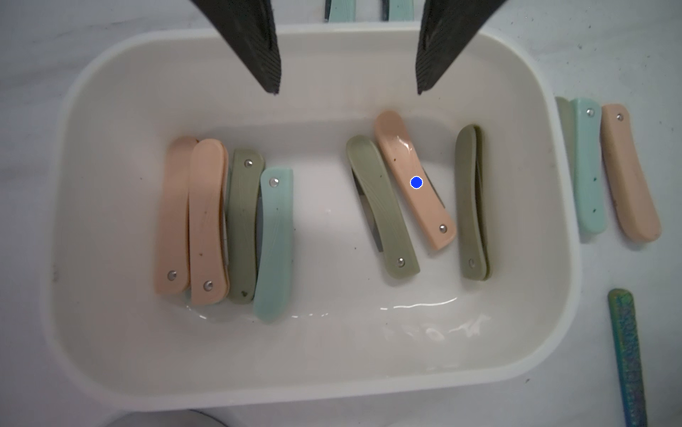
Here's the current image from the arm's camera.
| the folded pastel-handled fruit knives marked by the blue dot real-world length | 4 inches |
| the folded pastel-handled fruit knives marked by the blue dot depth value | 7 inches |
